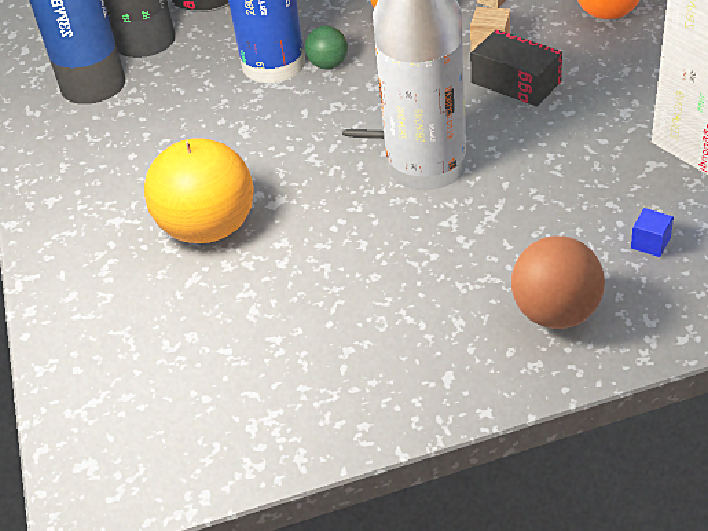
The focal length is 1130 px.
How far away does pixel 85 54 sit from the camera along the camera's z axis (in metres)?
1.028

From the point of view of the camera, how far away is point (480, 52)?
100.8 centimetres

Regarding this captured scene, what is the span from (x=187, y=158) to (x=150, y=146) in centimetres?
15.2

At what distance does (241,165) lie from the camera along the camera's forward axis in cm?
88.6

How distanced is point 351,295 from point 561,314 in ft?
0.551

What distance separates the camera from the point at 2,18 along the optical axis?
118.1cm

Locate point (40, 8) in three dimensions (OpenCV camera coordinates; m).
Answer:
(-0.267, -0.220, 0.998)

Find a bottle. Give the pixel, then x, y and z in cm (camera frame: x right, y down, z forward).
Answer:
(419, 68), at (5.0, -14.8, 85.0)

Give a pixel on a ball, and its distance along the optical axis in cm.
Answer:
[557,282], 76.8 cm

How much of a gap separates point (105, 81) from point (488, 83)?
349mm

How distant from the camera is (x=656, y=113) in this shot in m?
0.928

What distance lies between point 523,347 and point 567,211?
0.150 meters

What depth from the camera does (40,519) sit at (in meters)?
0.744

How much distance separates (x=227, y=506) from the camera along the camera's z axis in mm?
735

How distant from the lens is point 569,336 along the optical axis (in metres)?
0.807

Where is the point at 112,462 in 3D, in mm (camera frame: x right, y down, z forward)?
(-160, 131, 770)
